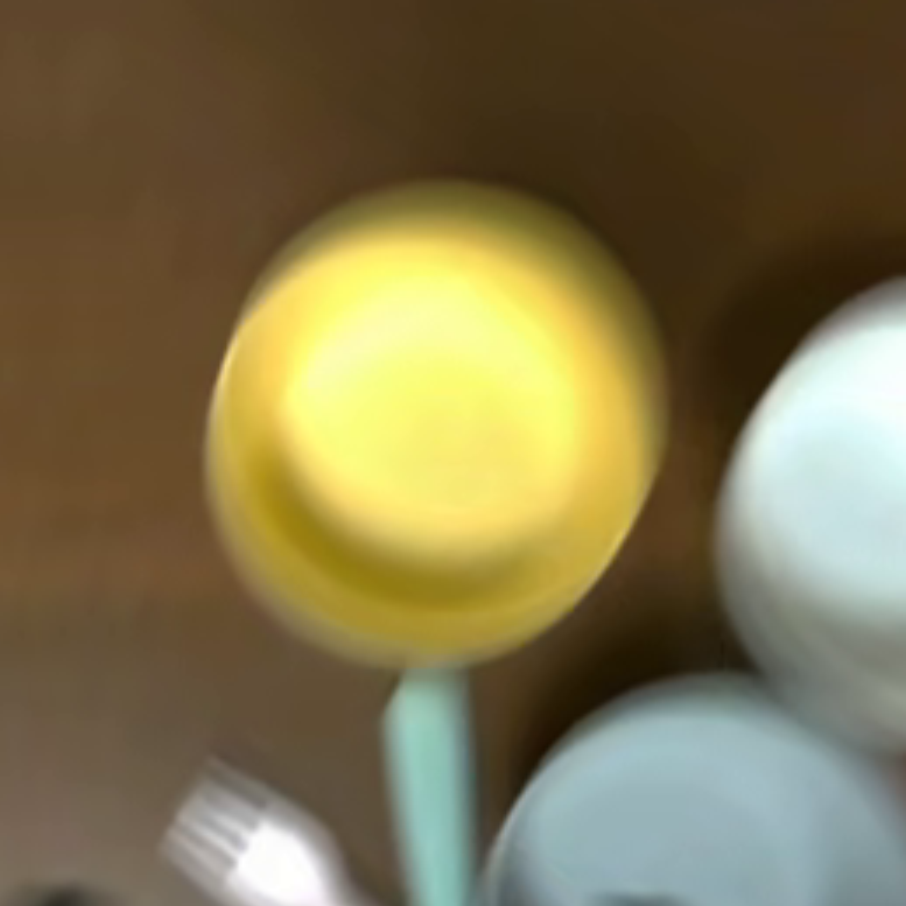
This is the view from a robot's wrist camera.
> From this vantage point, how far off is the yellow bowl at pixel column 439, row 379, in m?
0.355
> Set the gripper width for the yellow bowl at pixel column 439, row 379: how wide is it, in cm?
12.0
